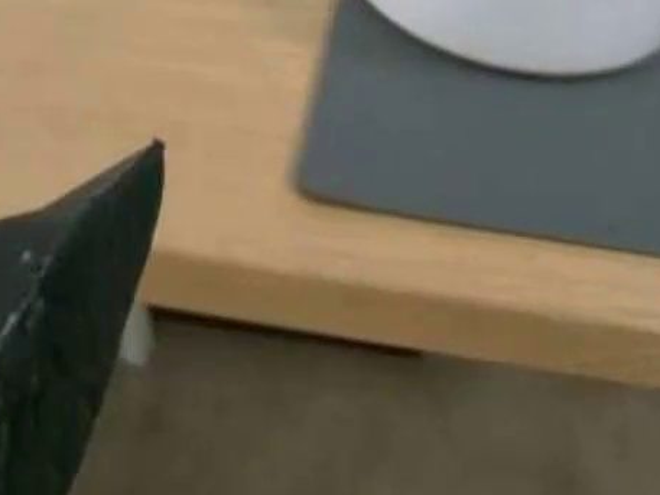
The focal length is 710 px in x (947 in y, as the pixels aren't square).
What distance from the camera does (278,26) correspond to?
0.36 metres

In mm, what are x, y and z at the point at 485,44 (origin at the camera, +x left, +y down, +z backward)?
(-74, -72, -322)

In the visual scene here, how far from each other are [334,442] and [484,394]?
0.895ft

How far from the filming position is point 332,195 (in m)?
0.28

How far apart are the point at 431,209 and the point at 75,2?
21.3 centimetres

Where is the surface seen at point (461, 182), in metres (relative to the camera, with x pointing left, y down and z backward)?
(-0.055, -0.021, -0.288)

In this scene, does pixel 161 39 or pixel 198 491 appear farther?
pixel 198 491

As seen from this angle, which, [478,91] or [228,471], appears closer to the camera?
[478,91]

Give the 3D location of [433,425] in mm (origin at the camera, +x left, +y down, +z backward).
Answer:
(-177, 221, -1184)

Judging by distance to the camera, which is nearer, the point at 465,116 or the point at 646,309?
the point at 646,309

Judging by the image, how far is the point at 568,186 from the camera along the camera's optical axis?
287mm

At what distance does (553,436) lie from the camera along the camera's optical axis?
1176mm

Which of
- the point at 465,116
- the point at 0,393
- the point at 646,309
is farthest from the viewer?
the point at 465,116

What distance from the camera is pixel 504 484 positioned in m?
1.12

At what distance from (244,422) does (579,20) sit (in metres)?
0.96

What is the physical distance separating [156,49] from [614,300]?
227 mm

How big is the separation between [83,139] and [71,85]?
33mm

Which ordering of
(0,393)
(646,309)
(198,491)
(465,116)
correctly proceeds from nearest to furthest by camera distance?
1. (0,393)
2. (646,309)
3. (465,116)
4. (198,491)

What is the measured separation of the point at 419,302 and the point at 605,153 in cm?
10.5

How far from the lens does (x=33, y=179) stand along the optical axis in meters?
0.29

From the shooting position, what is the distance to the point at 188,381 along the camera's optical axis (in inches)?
48.33

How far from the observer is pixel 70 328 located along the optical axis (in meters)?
0.10

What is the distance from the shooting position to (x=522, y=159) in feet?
0.97
